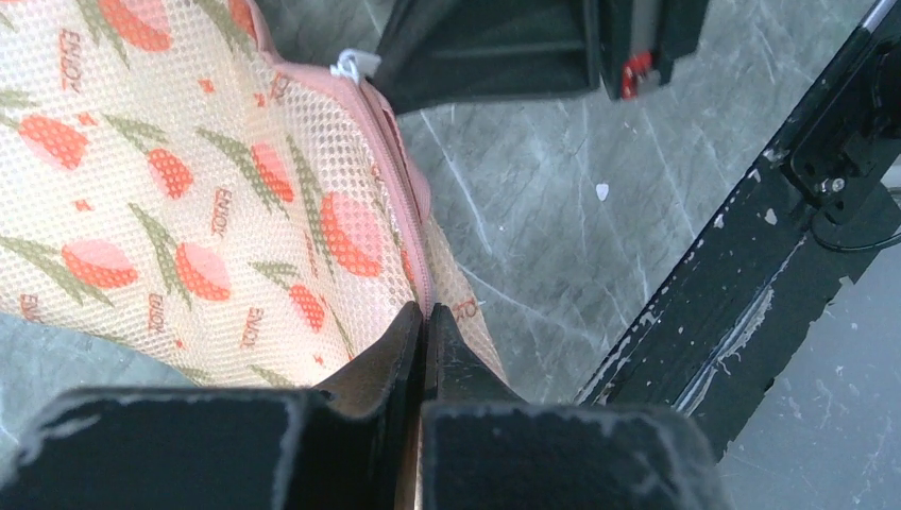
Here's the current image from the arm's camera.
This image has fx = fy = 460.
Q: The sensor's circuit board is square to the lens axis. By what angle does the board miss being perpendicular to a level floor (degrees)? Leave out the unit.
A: 77
